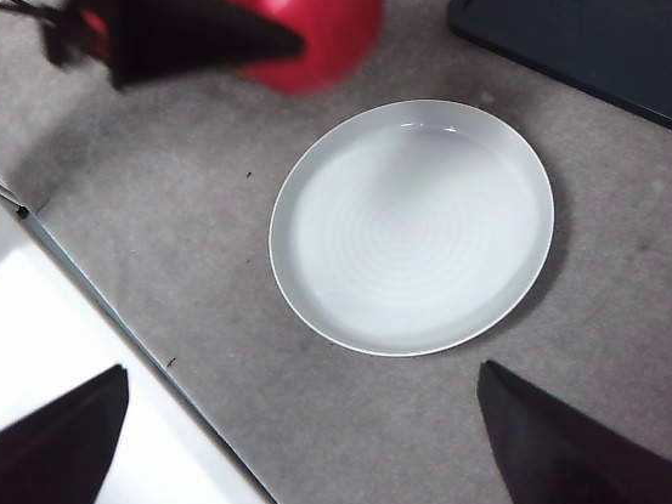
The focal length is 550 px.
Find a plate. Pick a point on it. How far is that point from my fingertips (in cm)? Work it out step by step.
Where the fingertips would meet: at (308, 380), depth ≈ 12.3 cm
Plate: at (306, 287), depth ≈ 37.9 cm
Ahead = object depth - fingertip depth = 37.9 - 12.3 = 25.6 cm
Right of the fingertips ≈ 0.1 cm
Down from the fingertips ≈ -0.3 cm
Total distance = √(ahead² + right² + down²) = √(25.6² + 0.1² + (-0.3)²) = 25.6 cm
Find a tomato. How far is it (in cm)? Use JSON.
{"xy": [314, 13], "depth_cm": 23.6}
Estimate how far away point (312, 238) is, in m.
0.395
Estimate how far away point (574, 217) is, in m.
0.339
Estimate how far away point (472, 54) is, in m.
0.412
